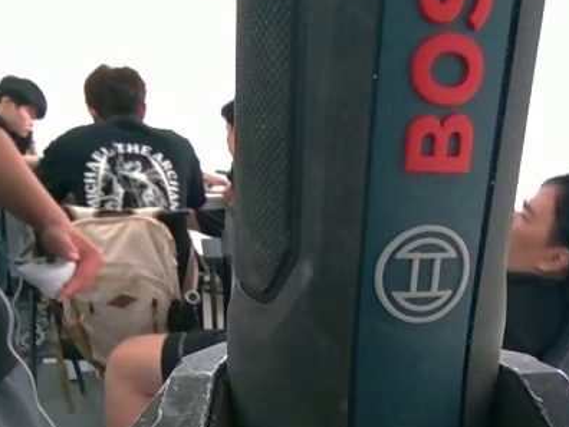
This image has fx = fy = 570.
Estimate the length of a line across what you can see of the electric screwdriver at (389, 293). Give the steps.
Physical size ≈ 3.2 cm
Endpoints: (237, 289), (504, 297)
Apparent size = √((504 - 237)² + (297 - 289)²) = 267 px
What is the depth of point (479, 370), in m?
0.07
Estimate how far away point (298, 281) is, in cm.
6.4
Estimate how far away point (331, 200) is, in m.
0.06
